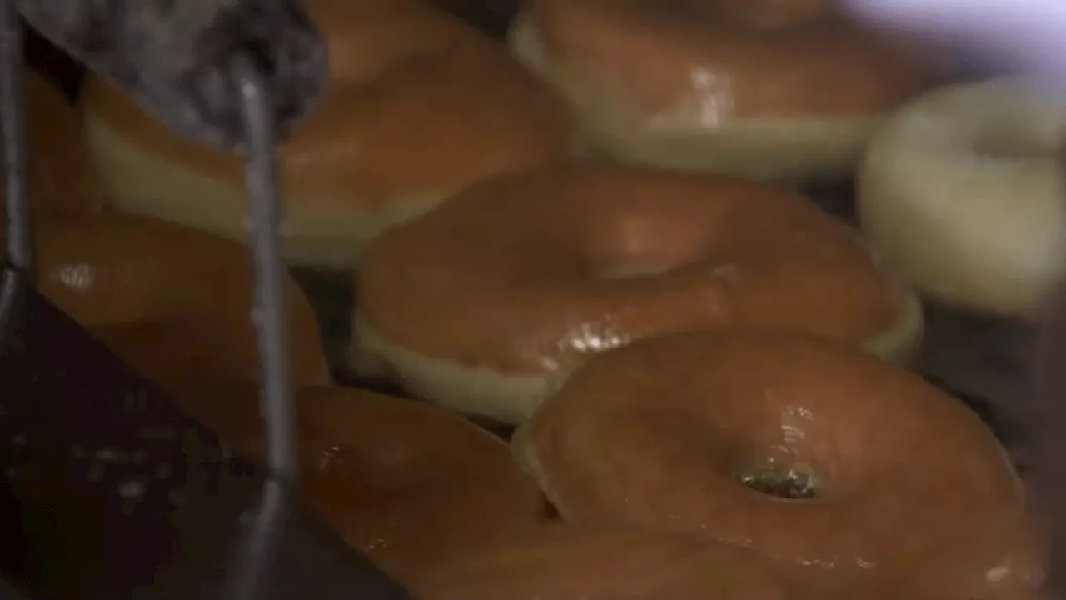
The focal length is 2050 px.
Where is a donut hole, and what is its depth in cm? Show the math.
Location: (783, 479)
Edges: (735, 475), (822, 483)
Apparent size = √((822 − 735)² + (483 − 475)²) = 87 px
Physical size ≈ 1.5 cm
Distance = focal length × physical size / apparent size = 2050 × 1.5 / 87 = 35.3 cm
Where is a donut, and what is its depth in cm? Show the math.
Location: (606, 277)
Edges: (360, 303), (871, 257)
Apparent size = √((871 − 360)² + (303 − 257)²) = 513 px
Physical size ≈ 9.7 cm
Distance = focal length × physical size / apparent size = 2050 × 9.7 / 513 = 38.8 cm
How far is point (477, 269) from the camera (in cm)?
38.5
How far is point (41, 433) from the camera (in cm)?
26.8
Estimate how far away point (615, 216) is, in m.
0.408
